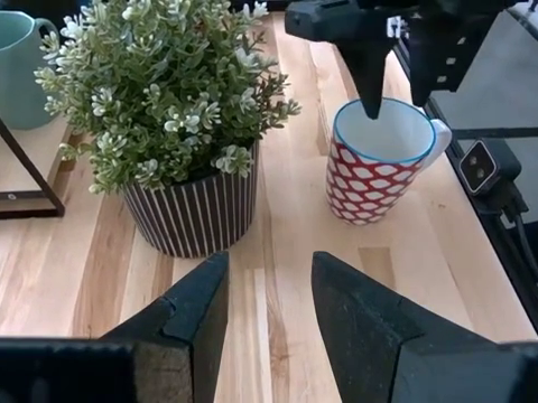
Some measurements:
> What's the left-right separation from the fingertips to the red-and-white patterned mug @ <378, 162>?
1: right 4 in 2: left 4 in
1
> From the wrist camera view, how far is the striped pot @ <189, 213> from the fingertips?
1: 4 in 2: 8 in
2
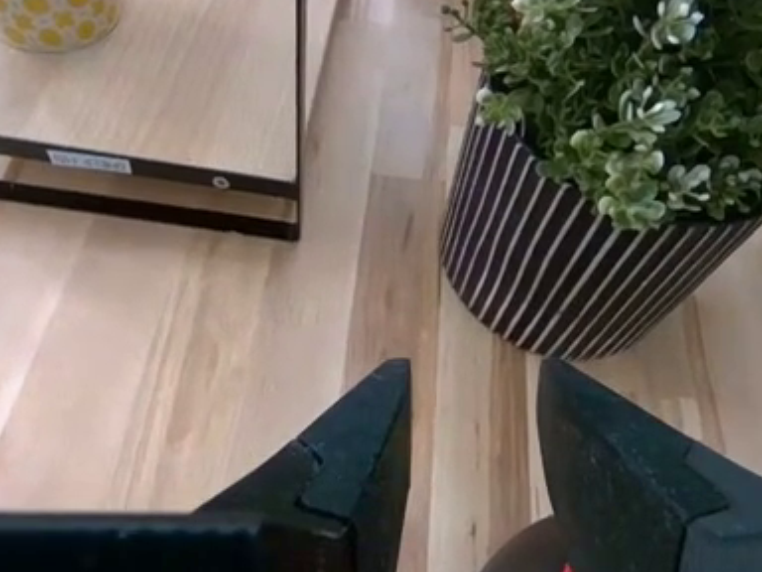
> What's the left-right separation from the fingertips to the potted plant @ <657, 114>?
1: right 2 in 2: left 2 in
1
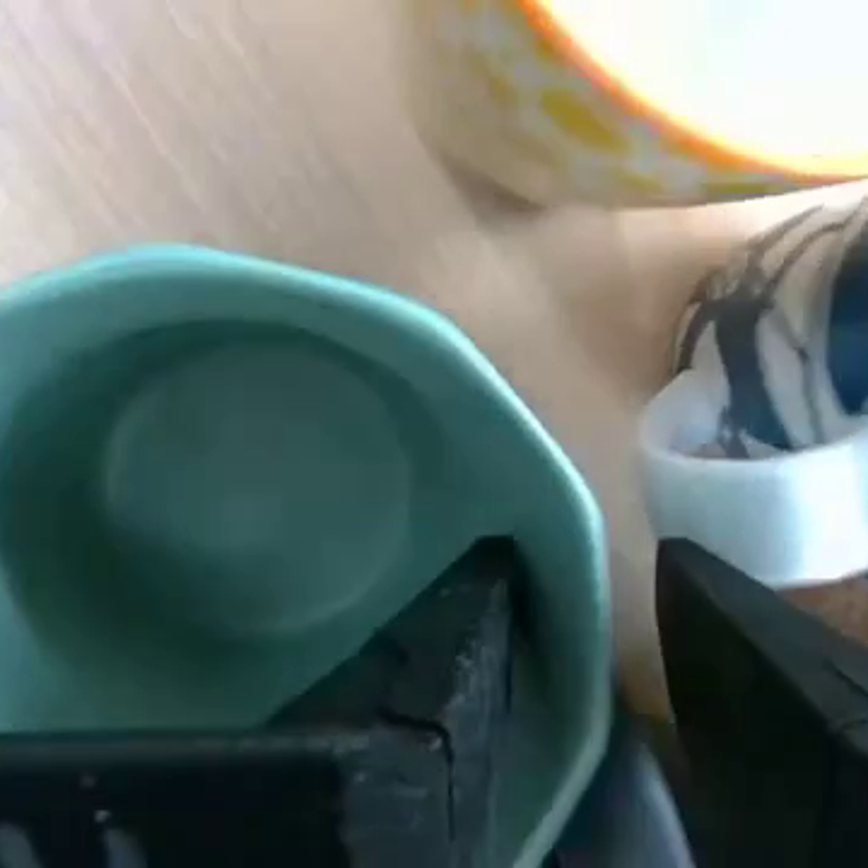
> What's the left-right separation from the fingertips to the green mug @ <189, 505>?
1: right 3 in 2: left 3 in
2
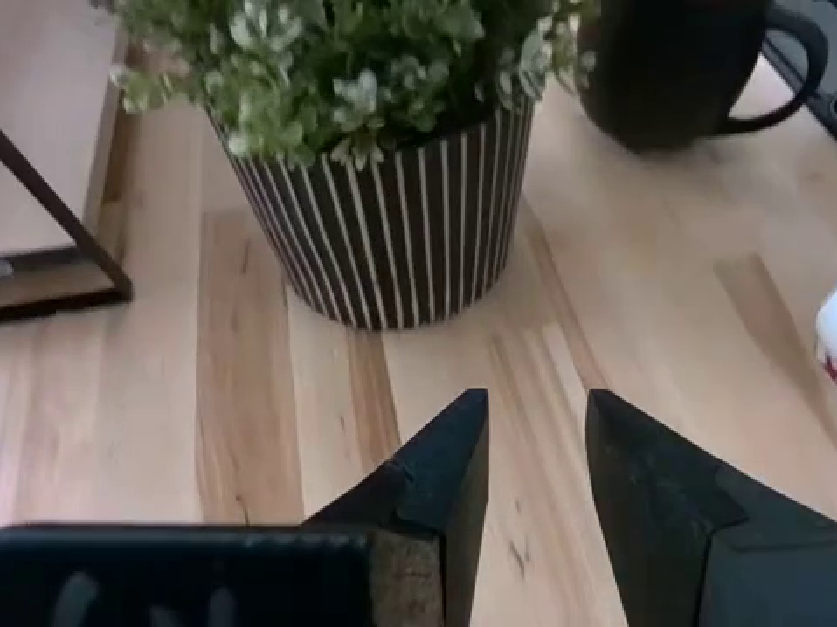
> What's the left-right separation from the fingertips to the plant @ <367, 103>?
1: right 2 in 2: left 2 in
2
